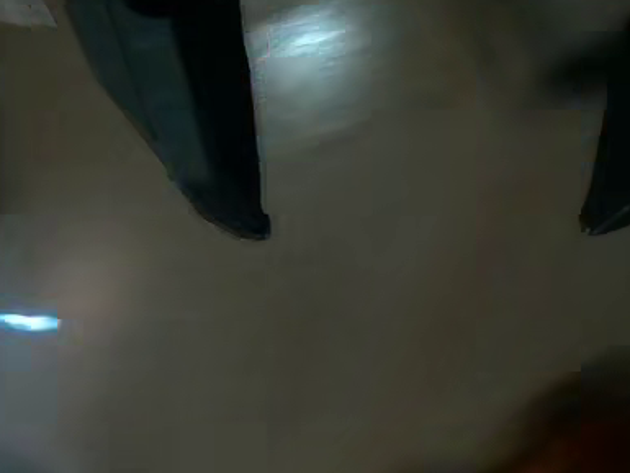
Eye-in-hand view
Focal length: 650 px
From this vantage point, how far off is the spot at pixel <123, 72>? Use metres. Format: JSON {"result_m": 0.07}
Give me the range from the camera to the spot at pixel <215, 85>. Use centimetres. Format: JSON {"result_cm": 8}
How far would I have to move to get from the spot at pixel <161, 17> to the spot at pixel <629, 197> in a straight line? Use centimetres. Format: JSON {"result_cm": 7}
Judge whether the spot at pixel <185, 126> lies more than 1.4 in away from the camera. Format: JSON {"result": true}
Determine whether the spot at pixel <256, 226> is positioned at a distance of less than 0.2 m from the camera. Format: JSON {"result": true}
